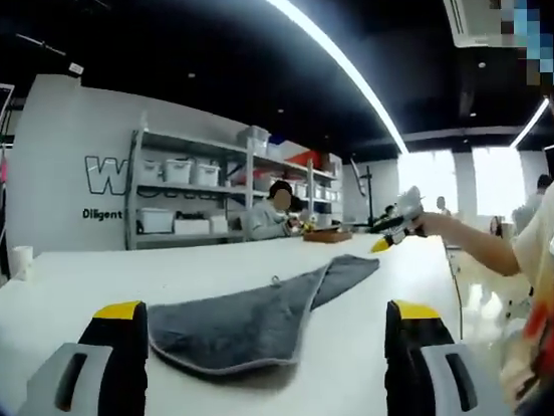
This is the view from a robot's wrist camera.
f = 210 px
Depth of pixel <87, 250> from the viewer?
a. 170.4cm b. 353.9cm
a
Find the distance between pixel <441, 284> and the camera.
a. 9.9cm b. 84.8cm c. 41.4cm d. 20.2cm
c
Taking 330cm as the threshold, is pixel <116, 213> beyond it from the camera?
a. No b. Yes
a
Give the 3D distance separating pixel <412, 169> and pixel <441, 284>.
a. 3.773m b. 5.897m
b
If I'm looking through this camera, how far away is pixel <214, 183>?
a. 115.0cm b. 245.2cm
b
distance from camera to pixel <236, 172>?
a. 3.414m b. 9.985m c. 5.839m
a
